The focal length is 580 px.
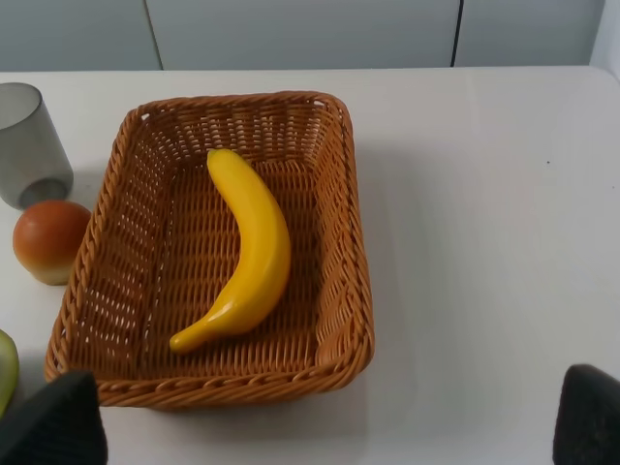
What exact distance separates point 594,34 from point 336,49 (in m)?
0.321

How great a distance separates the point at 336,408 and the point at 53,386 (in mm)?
311

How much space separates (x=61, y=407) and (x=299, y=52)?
0.748m

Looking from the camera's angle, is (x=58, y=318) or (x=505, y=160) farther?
(x=505, y=160)

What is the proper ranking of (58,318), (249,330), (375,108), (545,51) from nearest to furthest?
(58,318) → (249,330) → (375,108) → (545,51)

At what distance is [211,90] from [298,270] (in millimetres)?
290

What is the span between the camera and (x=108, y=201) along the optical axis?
445mm

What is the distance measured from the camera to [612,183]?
0.531 meters

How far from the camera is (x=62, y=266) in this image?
0.459 m

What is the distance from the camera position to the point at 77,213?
0.471m

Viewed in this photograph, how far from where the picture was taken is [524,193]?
1.730ft

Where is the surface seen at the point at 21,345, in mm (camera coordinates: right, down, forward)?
(-213, 81, 438)

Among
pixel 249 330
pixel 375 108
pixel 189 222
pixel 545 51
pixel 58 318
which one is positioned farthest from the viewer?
pixel 545 51

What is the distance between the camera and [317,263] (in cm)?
46.5

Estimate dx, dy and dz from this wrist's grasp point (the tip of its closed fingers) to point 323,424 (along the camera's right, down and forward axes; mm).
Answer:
(5, 94, 271)

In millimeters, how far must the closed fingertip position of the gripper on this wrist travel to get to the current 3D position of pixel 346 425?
286

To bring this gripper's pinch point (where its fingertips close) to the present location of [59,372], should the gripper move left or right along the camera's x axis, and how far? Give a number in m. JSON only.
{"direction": "left", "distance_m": 0.148}

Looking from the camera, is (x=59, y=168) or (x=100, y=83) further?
(x=100, y=83)

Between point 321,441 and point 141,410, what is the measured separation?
124mm

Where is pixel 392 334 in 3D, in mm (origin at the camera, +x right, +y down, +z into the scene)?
(63, 73, 434)

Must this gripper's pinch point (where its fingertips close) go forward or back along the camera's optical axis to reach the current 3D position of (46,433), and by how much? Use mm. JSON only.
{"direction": "back", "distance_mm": 24}

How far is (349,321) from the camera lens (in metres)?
0.369

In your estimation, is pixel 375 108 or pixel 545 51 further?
pixel 545 51

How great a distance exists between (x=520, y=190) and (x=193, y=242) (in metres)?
0.295

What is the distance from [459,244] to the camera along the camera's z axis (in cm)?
49.0

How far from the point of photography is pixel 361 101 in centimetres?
63.2

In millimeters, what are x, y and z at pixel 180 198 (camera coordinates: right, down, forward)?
(-115, -35, 526)
